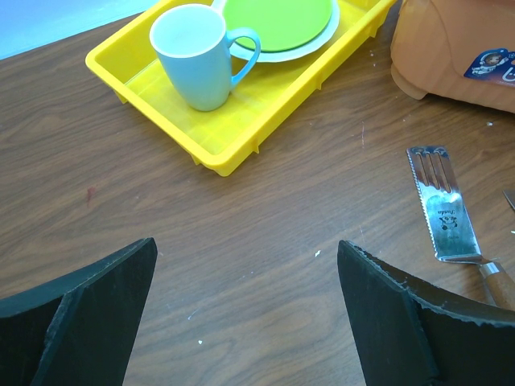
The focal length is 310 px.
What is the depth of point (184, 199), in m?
0.373
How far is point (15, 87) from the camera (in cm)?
46.0
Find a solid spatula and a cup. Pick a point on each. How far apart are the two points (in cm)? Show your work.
Solid spatula: at (453, 237), depth ≈ 33.6 cm
Cup: at (191, 40), depth ≈ 35.6 cm
Gap in the image plane ≈ 36.3 cm
Depth gap = 35.6 − 33.6 = 2.0 cm
Total distance = √(gap in the image plane² + depth gap²) = √(36.3² + 2.0²) = 36.4 cm
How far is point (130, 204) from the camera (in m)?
0.375
